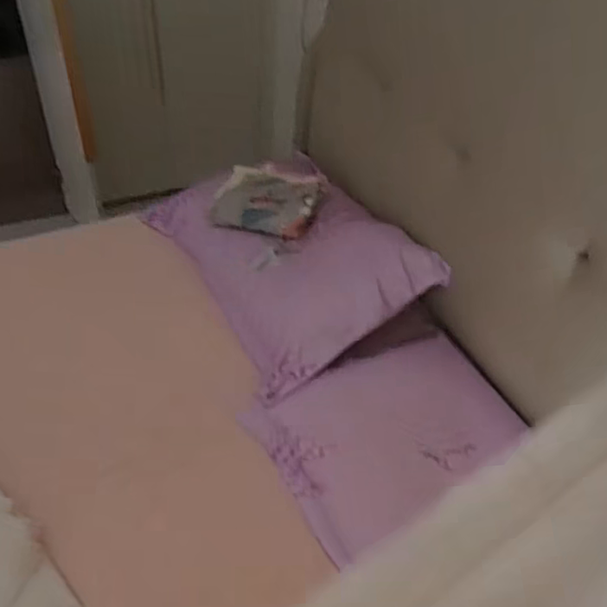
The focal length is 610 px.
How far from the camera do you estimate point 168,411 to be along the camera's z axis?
1.171 metres

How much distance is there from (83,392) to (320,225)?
578 mm

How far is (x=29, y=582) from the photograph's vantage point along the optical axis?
0.907 m

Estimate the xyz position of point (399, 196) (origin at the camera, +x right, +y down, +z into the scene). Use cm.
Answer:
(20.7, -22.9, 131.6)

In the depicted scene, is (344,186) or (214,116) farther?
(214,116)

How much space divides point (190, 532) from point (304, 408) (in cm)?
32.8

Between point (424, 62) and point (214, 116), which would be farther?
point (214, 116)

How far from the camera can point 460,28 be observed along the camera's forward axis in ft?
3.753

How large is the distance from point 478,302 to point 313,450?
401 millimetres

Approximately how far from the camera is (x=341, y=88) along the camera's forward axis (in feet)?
4.548

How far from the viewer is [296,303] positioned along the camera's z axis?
1.206m

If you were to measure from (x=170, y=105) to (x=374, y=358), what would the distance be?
1.221 meters

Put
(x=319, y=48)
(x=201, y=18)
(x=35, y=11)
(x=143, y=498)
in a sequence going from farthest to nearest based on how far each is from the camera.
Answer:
(x=201, y=18)
(x=35, y=11)
(x=319, y=48)
(x=143, y=498)

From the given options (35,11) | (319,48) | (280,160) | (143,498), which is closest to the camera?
(143,498)

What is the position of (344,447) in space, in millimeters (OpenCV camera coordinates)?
(67, 235, 1002)

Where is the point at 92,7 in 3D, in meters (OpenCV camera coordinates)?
(-0.593, -0.834, 1.726)

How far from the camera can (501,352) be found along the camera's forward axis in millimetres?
1064

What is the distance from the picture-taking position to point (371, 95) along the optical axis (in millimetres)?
1328

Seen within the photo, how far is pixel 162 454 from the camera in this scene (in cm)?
115.7

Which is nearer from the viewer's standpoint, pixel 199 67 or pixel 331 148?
pixel 331 148

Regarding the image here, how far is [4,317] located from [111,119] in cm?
104.4

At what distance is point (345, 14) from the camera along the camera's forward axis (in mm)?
1329

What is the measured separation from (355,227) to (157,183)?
1.057 meters
